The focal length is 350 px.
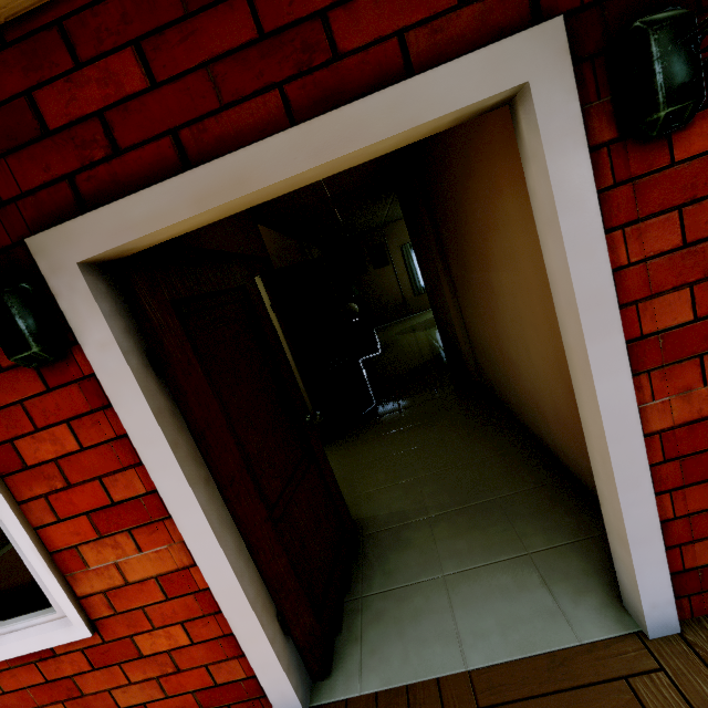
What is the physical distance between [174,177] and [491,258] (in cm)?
208

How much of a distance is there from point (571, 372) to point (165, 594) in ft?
6.25

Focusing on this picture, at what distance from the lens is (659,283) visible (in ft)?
3.82

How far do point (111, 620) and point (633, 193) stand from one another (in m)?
2.60

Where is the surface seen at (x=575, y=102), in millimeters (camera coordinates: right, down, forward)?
(639, -725, 1020)

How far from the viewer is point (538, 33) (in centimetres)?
98

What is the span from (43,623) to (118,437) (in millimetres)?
1036

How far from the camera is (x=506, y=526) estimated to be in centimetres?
222

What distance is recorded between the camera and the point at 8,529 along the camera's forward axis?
1.46 meters

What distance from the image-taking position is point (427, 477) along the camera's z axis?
297cm

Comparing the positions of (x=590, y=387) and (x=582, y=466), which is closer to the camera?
(x=590, y=387)

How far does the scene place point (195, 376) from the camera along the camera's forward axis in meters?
1.48

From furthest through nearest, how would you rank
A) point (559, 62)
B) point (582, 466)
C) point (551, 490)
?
point (551, 490)
point (582, 466)
point (559, 62)

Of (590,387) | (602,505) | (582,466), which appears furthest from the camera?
(582,466)

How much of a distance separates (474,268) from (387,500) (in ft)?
6.73

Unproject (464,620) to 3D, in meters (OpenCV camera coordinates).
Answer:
(0.55, 1.33, 1.77)

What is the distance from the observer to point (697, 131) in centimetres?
106

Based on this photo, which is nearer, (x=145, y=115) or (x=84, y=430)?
(x=145, y=115)

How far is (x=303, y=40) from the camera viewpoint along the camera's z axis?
1.04m

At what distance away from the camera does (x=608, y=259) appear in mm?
1114

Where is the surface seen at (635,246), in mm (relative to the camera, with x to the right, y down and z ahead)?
(906, -347, 1140)

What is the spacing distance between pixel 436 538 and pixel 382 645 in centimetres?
72

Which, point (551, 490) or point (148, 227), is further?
point (551, 490)
